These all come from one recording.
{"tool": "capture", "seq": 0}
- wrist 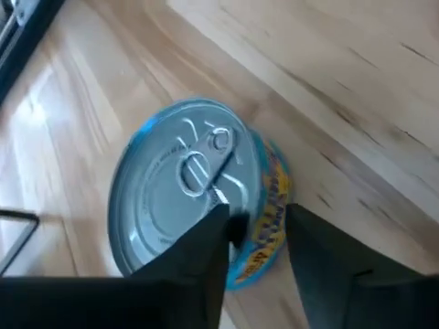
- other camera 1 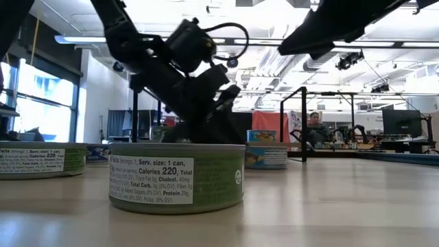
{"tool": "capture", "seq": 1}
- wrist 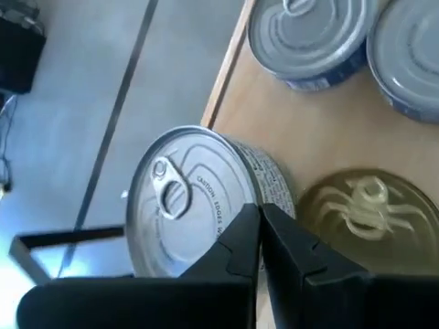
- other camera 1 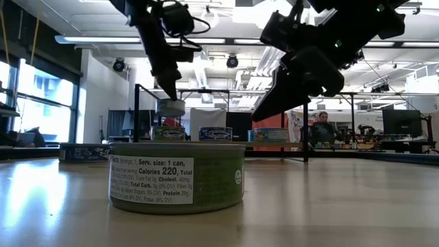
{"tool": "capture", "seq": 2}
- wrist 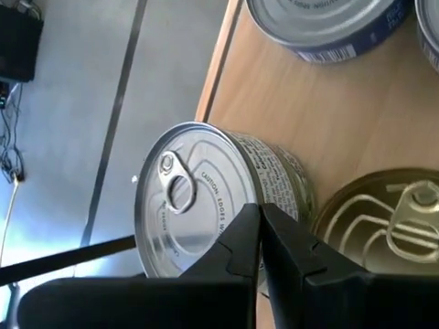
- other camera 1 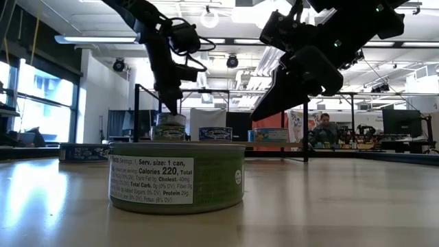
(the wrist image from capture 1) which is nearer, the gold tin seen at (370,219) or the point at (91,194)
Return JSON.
{"result": "gold tin seen at (370,219)"}
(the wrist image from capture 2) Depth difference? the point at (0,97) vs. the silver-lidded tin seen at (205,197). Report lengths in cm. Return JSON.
{"result_cm": 226.3}
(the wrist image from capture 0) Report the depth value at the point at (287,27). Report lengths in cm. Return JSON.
{"result_cm": 14.6}
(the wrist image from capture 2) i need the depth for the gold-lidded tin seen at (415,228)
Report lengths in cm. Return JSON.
{"result_cm": 11.5}
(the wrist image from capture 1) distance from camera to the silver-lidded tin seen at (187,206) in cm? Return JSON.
{"result_cm": 14.4}
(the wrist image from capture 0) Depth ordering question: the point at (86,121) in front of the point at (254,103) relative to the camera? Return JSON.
{"result": false}
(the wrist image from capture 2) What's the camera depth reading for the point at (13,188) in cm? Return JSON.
{"result_cm": 241.9}
